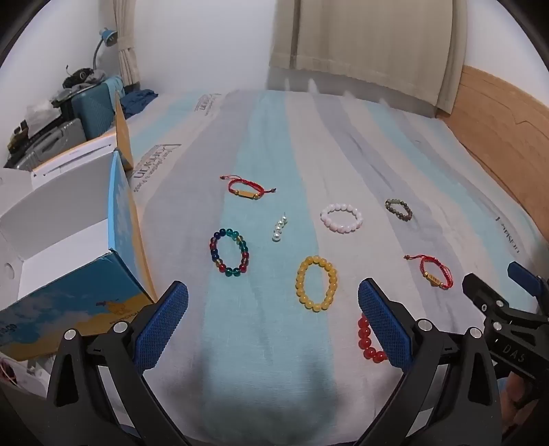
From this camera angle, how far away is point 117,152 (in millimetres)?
250

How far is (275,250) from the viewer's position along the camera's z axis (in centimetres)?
28.7

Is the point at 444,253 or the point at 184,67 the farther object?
the point at 184,67

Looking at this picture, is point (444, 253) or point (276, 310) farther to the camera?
point (444, 253)

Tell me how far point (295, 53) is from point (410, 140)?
712mm

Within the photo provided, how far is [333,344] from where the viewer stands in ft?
0.66

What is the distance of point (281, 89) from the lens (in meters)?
1.05

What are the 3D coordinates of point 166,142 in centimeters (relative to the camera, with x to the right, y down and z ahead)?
(-33.3, -25.7, 56.1)

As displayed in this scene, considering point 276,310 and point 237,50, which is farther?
point 237,50

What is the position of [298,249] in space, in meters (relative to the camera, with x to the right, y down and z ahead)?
(0.034, 0.033, 0.291)

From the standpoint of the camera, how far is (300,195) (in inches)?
14.94

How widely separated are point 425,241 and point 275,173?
332 mm

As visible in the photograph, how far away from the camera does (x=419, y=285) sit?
0.25 metres

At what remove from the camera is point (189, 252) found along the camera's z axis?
275mm

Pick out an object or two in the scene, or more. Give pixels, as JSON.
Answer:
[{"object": "pearl string", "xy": [279, 229]}, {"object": "multicolour bead bracelet", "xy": [229, 251]}, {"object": "pink bead bracelet", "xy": [341, 216]}, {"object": "dark bead bracelet", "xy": [398, 209]}, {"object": "yellow bead bracelet", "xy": [316, 283]}]

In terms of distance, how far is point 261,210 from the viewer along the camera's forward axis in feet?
1.13

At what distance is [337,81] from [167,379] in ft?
4.65

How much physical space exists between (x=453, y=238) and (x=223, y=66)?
4.237 ft
